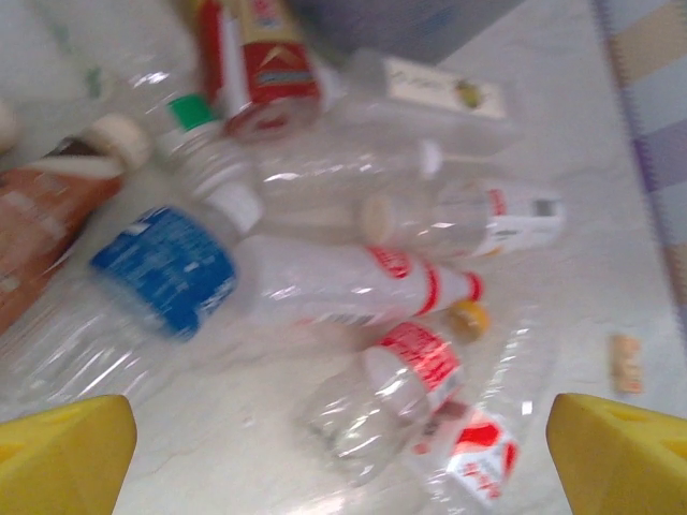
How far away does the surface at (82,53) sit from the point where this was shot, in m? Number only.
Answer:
0.225
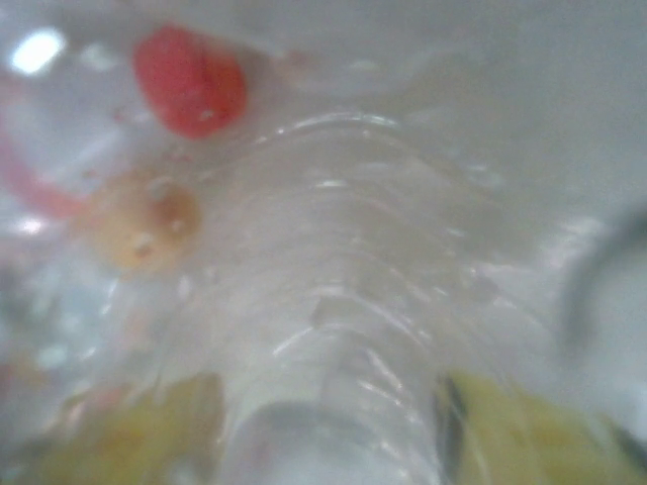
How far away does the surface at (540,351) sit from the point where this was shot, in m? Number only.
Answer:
0.125
